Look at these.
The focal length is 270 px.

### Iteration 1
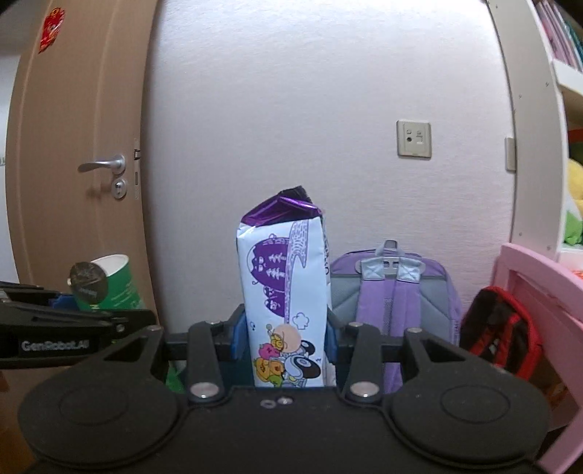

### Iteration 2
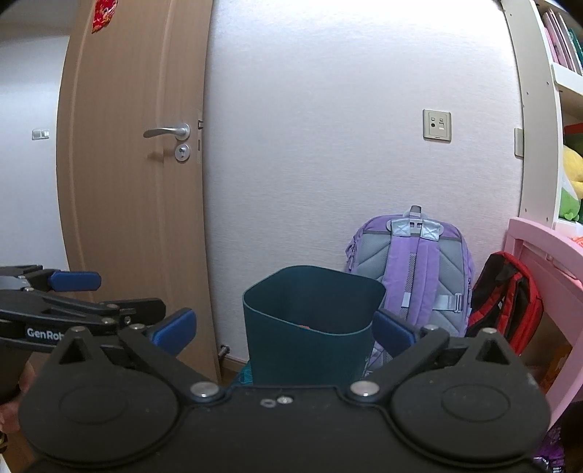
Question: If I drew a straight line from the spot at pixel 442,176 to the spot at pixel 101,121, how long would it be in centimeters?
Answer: 115 centimetres

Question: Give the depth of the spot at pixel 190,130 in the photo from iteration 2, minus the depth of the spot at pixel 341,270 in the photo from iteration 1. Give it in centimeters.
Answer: 14 centimetres

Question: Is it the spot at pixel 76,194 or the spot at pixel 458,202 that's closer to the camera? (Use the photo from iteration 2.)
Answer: the spot at pixel 458,202

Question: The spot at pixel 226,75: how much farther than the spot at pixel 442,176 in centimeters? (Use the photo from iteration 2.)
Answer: 13 centimetres

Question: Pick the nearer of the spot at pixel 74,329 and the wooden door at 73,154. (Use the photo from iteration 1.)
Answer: the spot at pixel 74,329

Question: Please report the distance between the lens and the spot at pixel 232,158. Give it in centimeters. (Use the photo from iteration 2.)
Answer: 86 centimetres

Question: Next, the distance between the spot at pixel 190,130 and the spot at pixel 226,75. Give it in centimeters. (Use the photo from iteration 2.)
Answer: 26 centimetres

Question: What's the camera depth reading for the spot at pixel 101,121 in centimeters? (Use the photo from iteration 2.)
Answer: 74 centimetres

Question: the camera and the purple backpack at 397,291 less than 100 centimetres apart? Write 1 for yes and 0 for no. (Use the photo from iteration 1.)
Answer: 1

